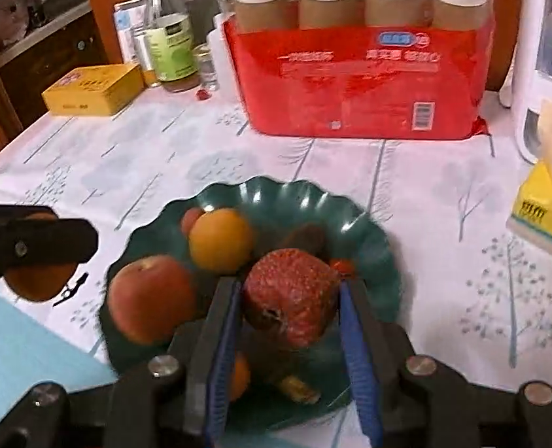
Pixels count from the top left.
The distance from the camera to the spot at (x=318, y=67) is 38.5 centimeters.
The vector from the spot at (x=342, y=426) to the spot at (x=539, y=298) has a length of 18.9 centimeters.
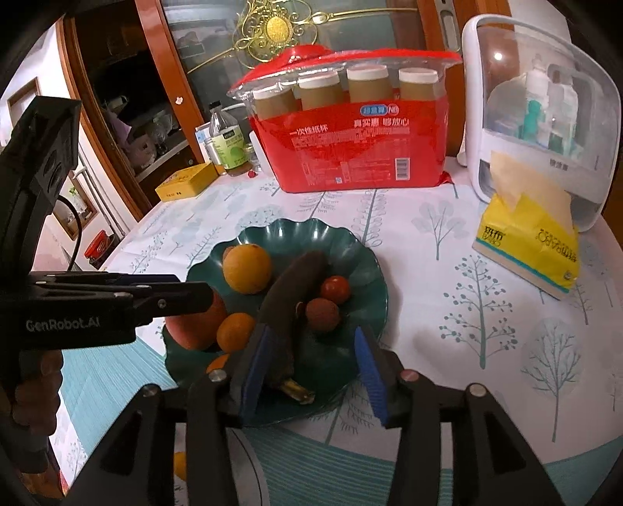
The distance from the camera to the spot at (x=312, y=67) is 23.1 centimeters.
The vector from the spot at (x=387, y=325) to the spot at (x=244, y=107) has a length of 49.0 centimeters.
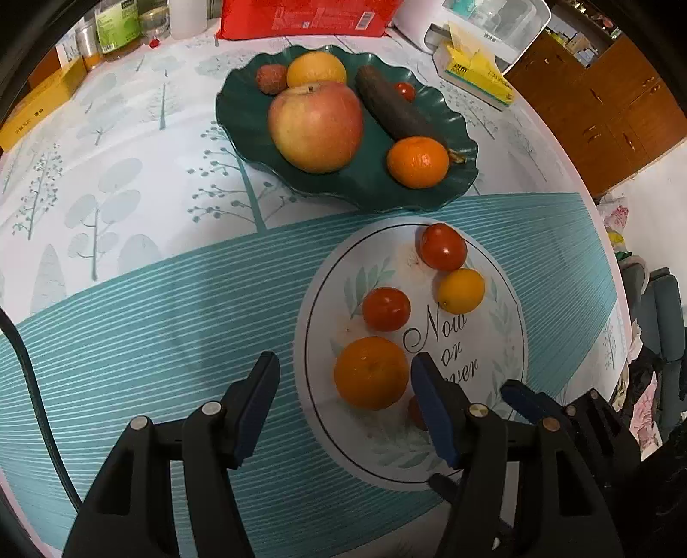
The distance from the camera to the spot at (x=556, y=343) is 21.2 centimeters.
The vector from the spot at (x=497, y=238) to the spot at (x=556, y=343) has a length of 13.6 centimeters.
